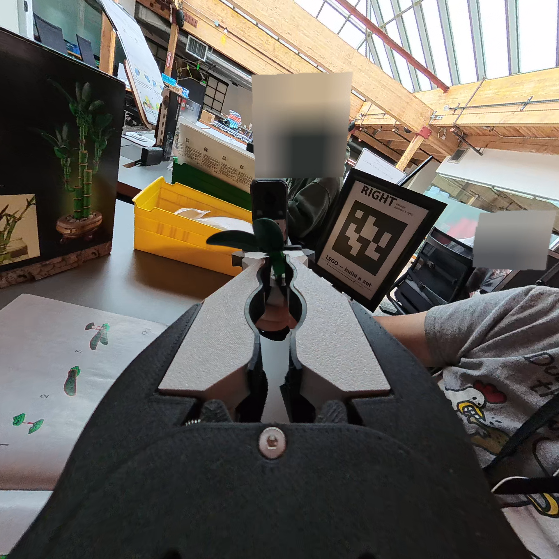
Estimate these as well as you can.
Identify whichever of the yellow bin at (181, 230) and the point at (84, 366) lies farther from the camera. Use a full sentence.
In terms of distance to the camera, between the yellow bin at (181, 230) and the point at (84, 366) the larger belongs to the yellow bin at (181, 230).
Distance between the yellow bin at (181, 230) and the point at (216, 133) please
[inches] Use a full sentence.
The straight-line distance between the yellow bin at (181, 230) and the point at (216, 133) is 65.7 inches.
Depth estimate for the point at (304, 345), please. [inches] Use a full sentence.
From the lens, the point at (304, 345) is about 3.0 inches away.
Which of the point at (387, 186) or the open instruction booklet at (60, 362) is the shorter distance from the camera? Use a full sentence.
Checking the point at (387, 186) against the open instruction booklet at (60, 362), the one with less depth is the open instruction booklet at (60, 362).
